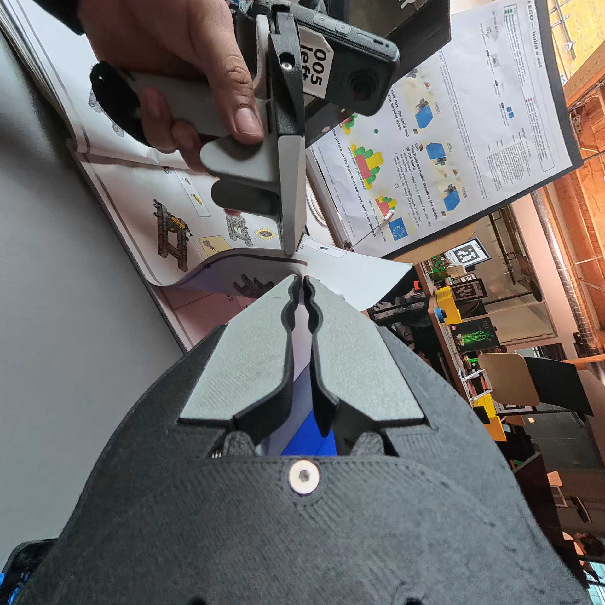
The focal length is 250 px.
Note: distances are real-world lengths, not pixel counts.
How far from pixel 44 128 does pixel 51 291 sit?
117 millimetres

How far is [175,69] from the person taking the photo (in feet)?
0.52

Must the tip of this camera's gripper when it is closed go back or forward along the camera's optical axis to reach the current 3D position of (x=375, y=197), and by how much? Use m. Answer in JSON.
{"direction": "forward", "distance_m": 0.250}

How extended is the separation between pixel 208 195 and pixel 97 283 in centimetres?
15.2

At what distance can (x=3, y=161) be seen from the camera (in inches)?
5.93

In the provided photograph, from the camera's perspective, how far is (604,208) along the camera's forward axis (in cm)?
439.8

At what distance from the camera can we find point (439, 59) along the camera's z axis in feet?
1.24

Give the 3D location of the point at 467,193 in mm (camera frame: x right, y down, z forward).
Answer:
(266, -175, 408)

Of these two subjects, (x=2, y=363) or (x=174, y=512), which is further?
(x=2, y=363)

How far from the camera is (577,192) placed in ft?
15.68

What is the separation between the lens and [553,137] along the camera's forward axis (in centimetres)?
43.8

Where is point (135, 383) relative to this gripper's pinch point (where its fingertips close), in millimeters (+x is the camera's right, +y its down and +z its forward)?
(-112, 69, 19)

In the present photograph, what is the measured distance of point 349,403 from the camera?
0.07m

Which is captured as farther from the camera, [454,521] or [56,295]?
[56,295]

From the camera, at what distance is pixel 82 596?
0.04m

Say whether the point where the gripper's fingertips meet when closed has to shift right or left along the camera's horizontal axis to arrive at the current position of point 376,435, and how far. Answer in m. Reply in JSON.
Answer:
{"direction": "right", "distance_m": 0.018}

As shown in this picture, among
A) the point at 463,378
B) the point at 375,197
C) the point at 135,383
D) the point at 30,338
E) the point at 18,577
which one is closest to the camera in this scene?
the point at 18,577

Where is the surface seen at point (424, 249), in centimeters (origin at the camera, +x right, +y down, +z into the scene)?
(20.3, -8.9, 42.3)

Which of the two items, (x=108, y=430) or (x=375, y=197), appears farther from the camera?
(x=375, y=197)

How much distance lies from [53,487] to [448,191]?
0.53 metres

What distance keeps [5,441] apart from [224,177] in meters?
0.17

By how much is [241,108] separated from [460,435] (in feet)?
0.57

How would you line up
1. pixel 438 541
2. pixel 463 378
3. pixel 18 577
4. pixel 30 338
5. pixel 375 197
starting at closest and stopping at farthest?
pixel 438 541 → pixel 18 577 → pixel 30 338 → pixel 375 197 → pixel 463 378

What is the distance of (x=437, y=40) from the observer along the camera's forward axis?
256 millimetres

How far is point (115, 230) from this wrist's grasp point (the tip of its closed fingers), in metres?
0.15

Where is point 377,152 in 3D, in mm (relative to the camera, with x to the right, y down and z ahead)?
(117, -232, 393)

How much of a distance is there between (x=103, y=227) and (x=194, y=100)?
109 millimetres
